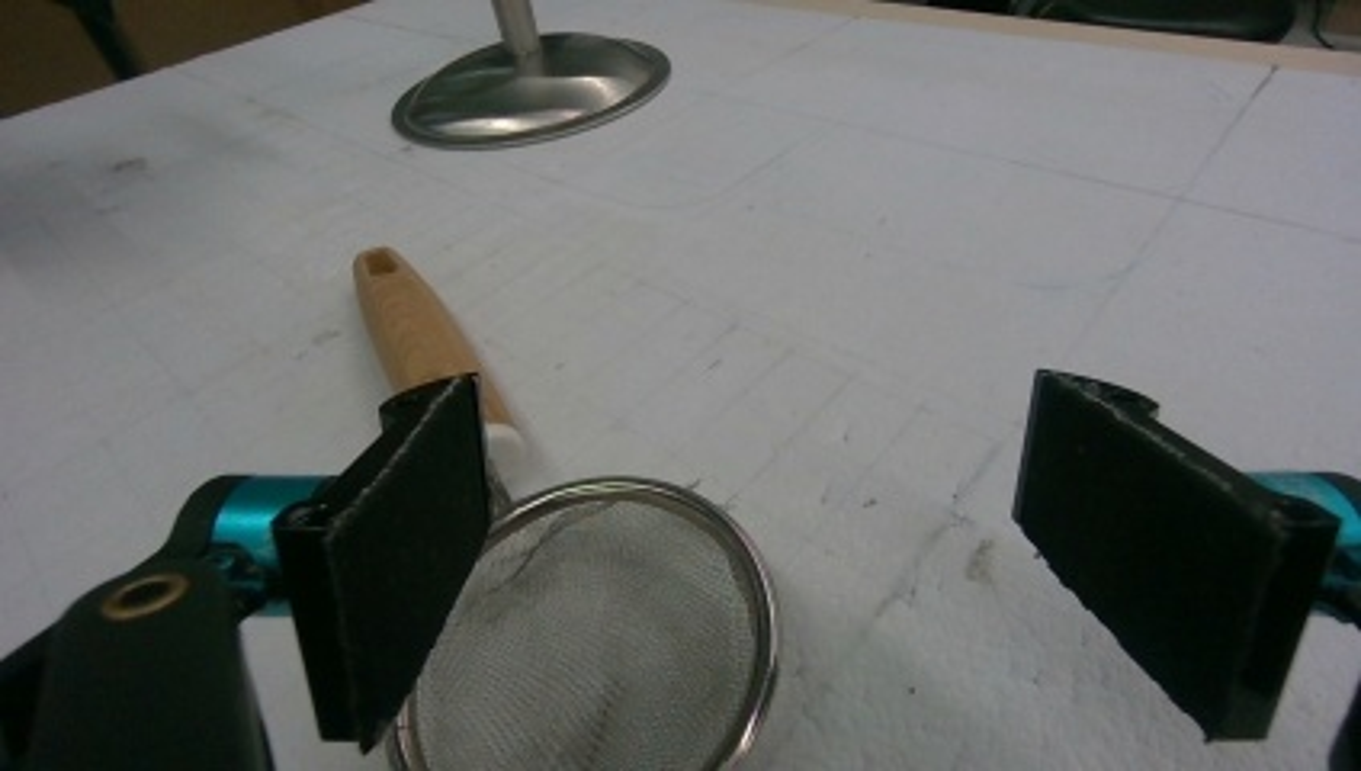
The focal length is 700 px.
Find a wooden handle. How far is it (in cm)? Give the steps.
Pixel: (422, 345)
Endpoints: (387, 369), (459, 328)
Size in the image = √((459 - 387)² + (369 - 328)²) = 83 px
Real size ≈ 2.2 cm
Distance from the camera = focal length · real size / size in the image = 700 · 2.2 / 83 = 18.6 cm
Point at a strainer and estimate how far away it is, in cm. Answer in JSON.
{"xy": [601, 660], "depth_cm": 13.5}
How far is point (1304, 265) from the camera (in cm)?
19.5
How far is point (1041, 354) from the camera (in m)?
0.182
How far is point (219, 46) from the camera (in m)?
1.558
